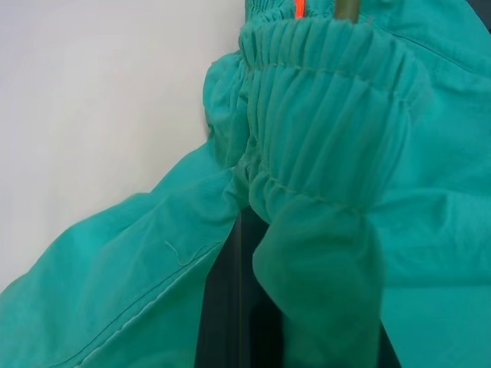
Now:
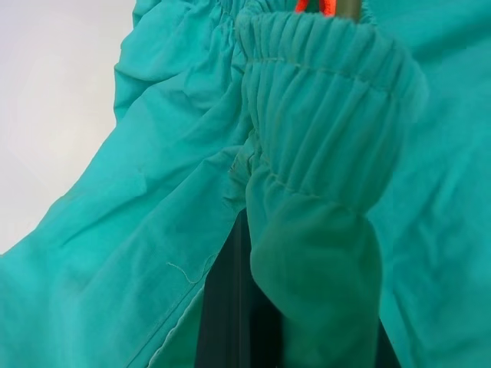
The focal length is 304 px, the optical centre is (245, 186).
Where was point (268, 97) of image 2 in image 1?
moved
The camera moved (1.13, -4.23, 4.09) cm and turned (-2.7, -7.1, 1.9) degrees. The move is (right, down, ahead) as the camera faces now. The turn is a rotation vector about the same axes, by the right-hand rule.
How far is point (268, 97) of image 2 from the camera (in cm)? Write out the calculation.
Same point in image 1: it moved, so can't triangulate
Estimated depth ≈ 6.5 cm
